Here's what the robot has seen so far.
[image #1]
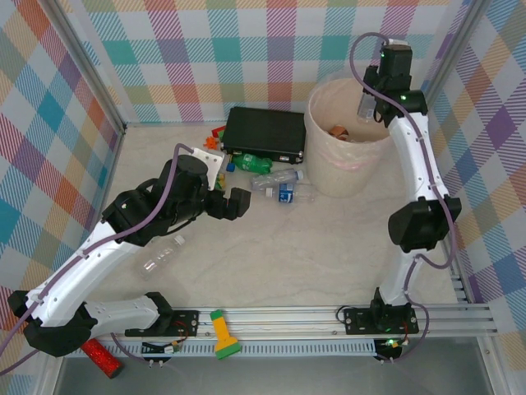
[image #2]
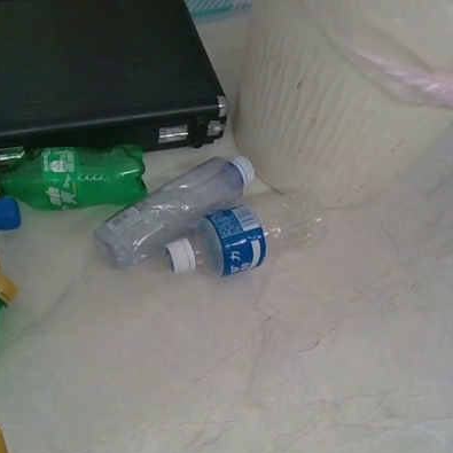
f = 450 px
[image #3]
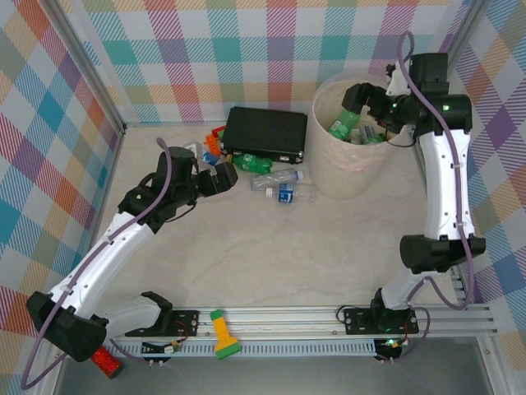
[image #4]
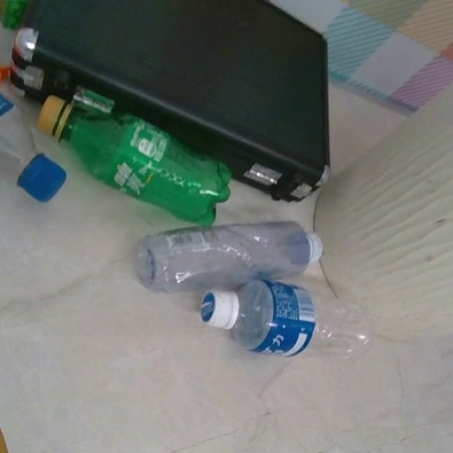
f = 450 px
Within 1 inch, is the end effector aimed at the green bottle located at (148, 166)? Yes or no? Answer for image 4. no
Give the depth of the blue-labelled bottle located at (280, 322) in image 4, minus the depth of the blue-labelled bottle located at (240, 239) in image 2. -2 inches
